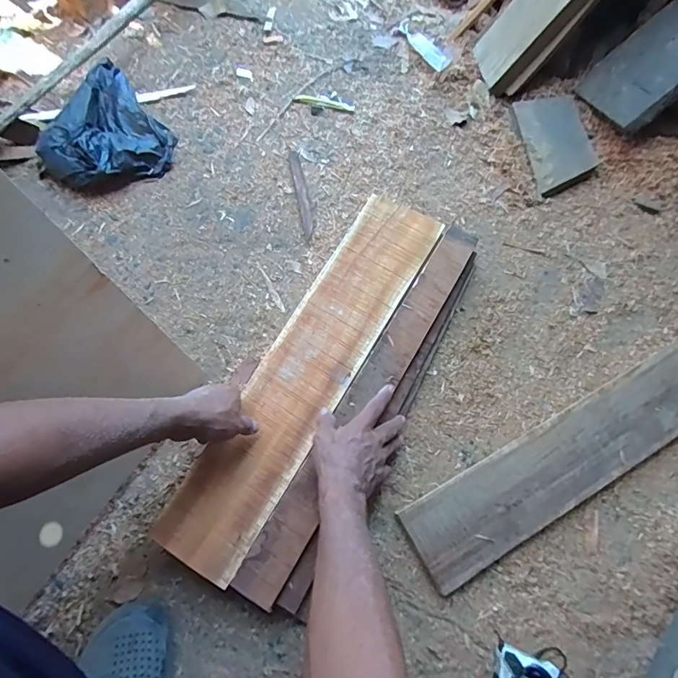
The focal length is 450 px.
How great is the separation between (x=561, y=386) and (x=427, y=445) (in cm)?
24.9

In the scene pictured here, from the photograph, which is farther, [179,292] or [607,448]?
[179,292]

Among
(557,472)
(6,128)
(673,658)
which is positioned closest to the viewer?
(673,658)

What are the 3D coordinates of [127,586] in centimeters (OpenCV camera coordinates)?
(-27.6, 32.2, 58.2)

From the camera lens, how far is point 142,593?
58.0 cm

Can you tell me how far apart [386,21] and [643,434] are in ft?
3.49

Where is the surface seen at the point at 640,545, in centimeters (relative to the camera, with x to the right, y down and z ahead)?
(43.4, 29.8, 64.4)

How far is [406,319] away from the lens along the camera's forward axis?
680mm

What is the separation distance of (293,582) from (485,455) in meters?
0.33

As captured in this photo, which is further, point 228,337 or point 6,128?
point 6,128

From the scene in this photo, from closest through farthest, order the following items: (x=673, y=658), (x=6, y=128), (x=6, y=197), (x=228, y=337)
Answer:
(x=6, y=197) < (x=673, y=658) < (x=228, y=337) < (x=6, y=128)

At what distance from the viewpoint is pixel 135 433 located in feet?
1.34

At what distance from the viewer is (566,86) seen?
0.97 m

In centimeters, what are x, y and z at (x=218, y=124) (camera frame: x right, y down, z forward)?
(-24.9, -44.6, 92.9)

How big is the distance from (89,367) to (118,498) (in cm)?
23.5

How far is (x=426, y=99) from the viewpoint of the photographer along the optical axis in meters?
0.98

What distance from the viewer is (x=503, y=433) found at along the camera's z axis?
2.271 ft

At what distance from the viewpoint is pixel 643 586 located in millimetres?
624

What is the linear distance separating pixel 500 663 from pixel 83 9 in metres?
1.45

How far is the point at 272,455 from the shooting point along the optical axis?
594 mm

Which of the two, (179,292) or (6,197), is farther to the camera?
(179,292)

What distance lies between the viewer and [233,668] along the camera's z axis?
551mm

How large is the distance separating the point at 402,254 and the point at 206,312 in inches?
13.40
